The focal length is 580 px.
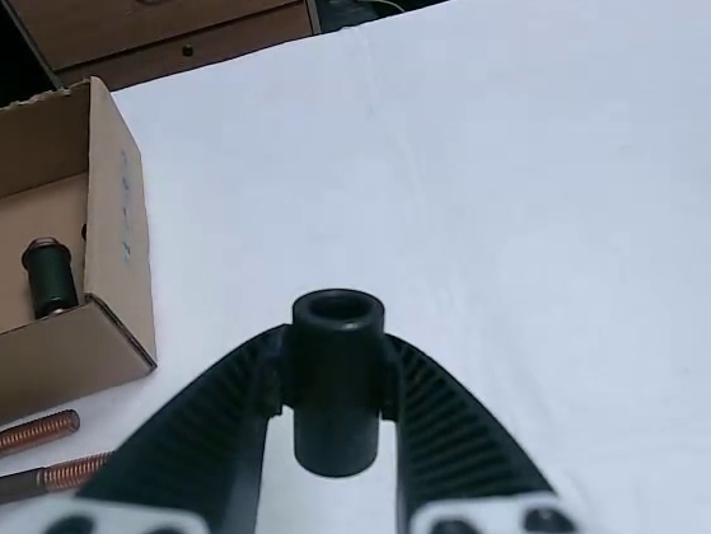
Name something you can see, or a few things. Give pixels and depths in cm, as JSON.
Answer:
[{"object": "black sleeve", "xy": [336, 404], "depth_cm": 12.2}]

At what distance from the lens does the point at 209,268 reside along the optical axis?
0.252 m

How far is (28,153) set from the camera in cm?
28.7

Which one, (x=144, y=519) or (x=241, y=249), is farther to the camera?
(x=241, y=249)

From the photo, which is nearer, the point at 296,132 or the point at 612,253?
the point at 612,253

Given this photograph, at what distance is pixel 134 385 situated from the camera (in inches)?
8.75

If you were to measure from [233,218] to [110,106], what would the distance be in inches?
3.12

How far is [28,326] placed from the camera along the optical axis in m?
0.184

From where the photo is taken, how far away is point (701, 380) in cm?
18.9

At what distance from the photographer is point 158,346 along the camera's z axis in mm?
232

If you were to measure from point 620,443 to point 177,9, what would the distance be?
870 mm

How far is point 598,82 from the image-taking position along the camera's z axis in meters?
0.283

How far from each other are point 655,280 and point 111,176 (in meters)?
0.218

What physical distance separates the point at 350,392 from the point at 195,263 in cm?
15.4

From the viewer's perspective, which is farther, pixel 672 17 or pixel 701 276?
pixel 672 17

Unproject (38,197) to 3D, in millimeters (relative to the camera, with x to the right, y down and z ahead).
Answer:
(-165, -36, 297)

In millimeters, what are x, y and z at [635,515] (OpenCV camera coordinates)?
(81, 72, 170)

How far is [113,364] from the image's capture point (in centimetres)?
20.8
